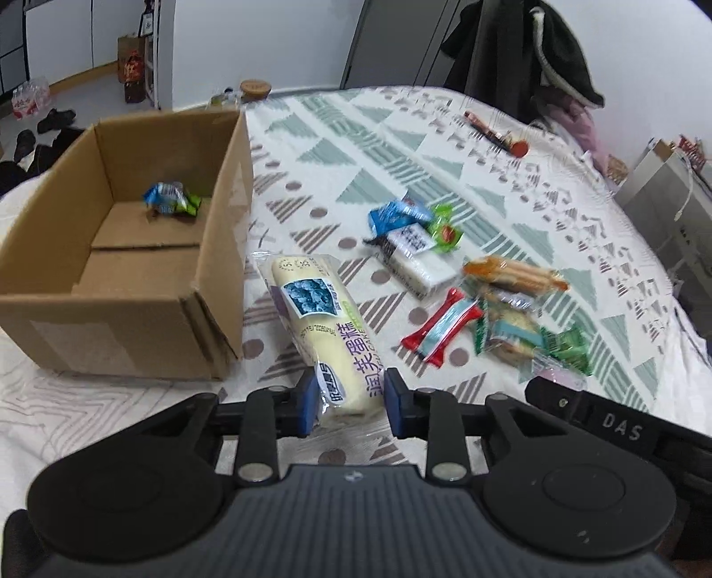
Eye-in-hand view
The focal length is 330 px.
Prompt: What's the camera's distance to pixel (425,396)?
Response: around 102mm

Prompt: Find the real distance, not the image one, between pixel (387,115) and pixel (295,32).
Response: around 1123mm

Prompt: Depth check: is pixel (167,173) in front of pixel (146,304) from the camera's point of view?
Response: no

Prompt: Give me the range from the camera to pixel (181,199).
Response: around 257mm

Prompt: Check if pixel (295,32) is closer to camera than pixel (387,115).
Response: no

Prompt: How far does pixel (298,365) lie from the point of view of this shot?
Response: around 219mm

